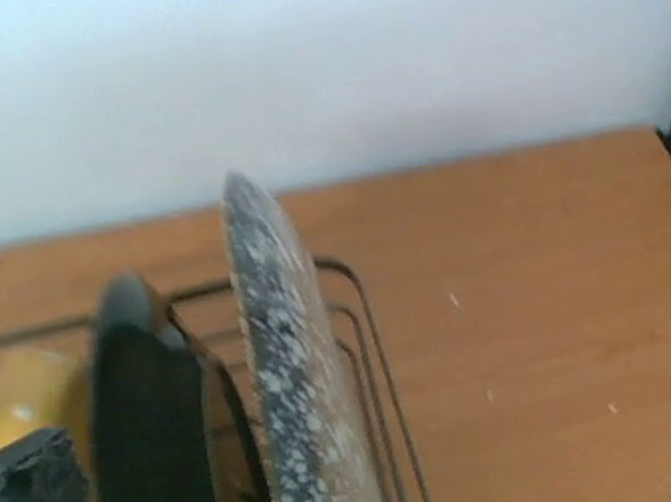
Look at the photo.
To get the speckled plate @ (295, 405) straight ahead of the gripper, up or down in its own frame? It's down.
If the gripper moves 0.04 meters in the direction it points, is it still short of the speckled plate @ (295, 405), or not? yes
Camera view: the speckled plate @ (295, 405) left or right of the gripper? I'd say left.
